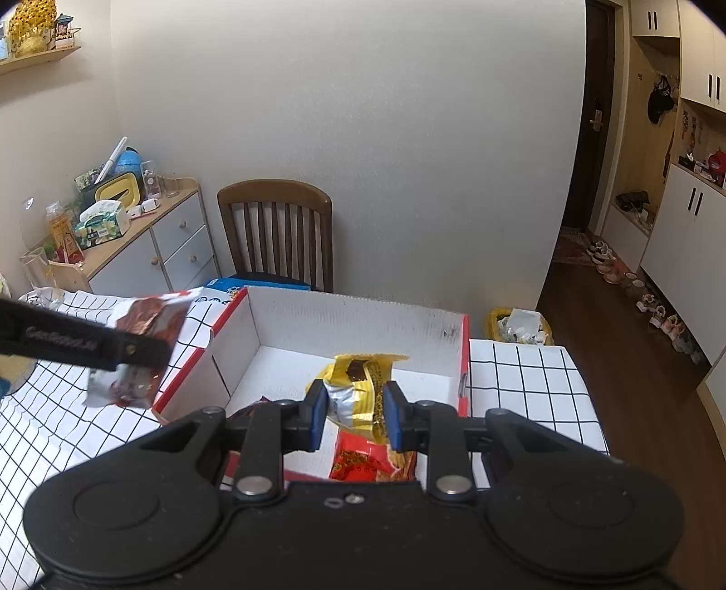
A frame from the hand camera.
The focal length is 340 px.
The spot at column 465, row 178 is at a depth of ninety-six centimetres.
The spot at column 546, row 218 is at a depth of ninety-nine centimetres.
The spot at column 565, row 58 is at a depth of sixty-four centimetres.
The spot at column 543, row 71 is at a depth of sixty-nine centimetres.
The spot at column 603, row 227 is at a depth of two hundred twenty-two centimetres.
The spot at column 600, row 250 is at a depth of two hundred eight centimetres.
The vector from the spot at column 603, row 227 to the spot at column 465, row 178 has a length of two hundred sixteen centimetres.
